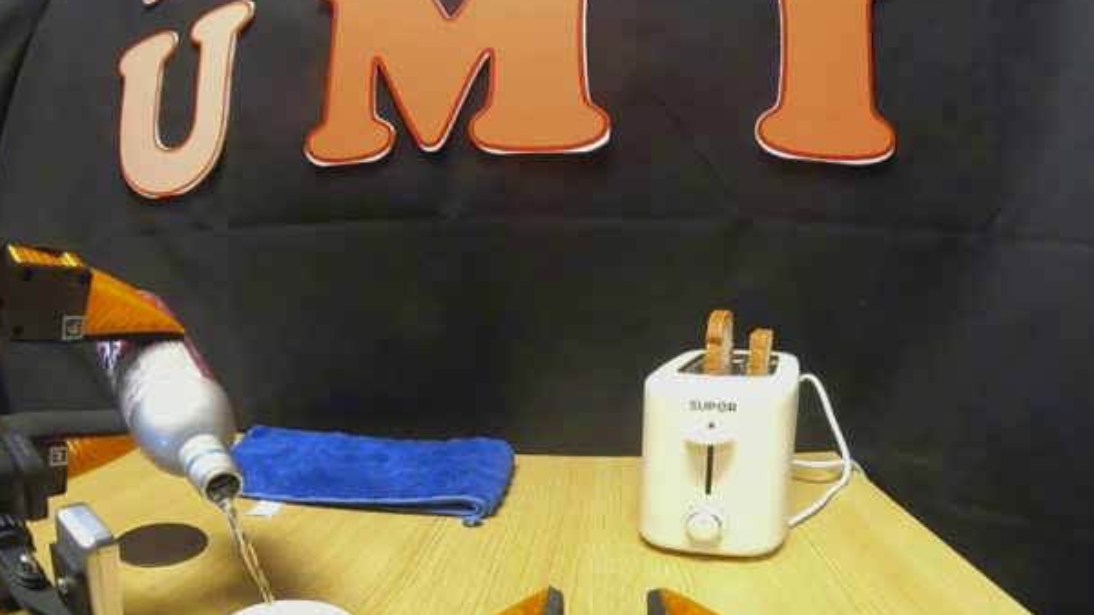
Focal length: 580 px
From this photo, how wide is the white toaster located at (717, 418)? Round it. 12 cm.
